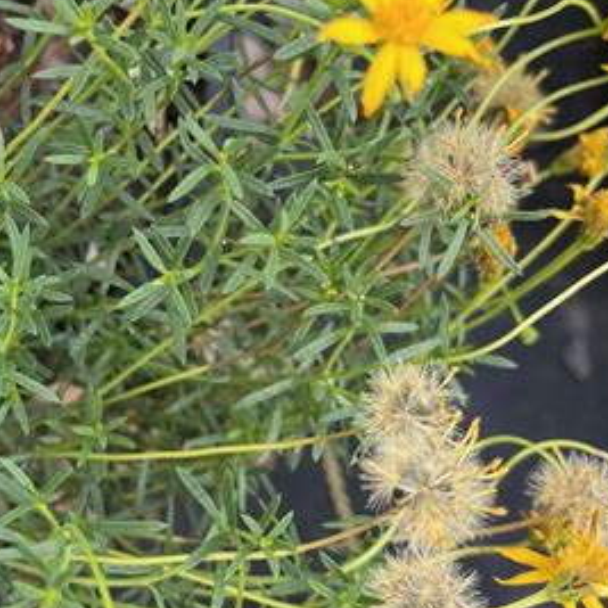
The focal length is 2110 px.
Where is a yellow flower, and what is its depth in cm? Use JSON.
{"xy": [404, 26], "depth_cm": 39.5}
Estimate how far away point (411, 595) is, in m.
0.449
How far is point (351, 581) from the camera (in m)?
0.474
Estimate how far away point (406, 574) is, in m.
0.449
